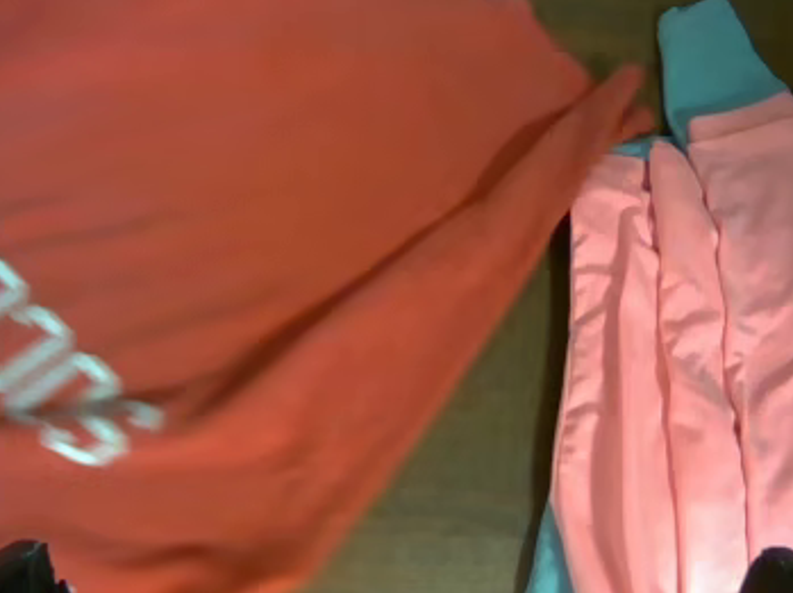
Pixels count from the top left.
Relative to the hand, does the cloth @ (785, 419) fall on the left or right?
right
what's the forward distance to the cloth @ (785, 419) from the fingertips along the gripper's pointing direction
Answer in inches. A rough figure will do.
12 inches
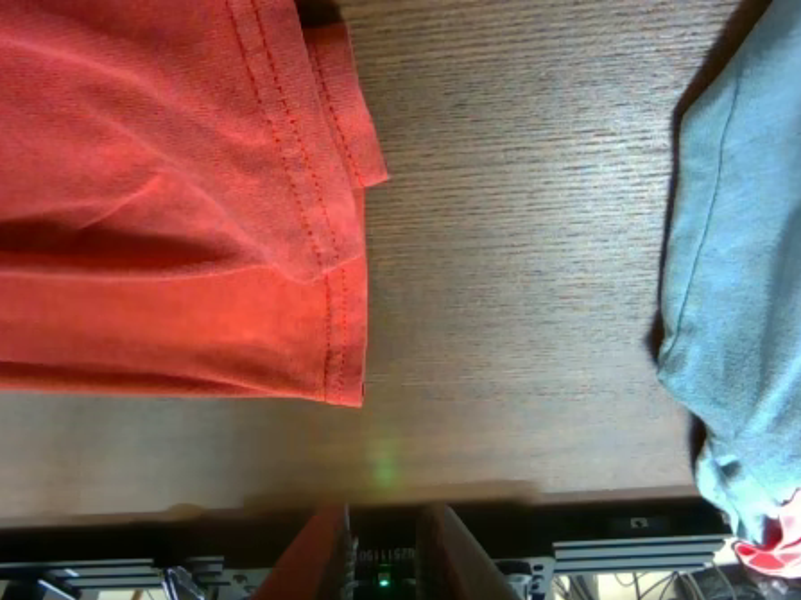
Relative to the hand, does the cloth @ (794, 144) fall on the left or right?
right
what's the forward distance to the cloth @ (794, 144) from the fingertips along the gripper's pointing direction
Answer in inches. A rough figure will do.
4 inches
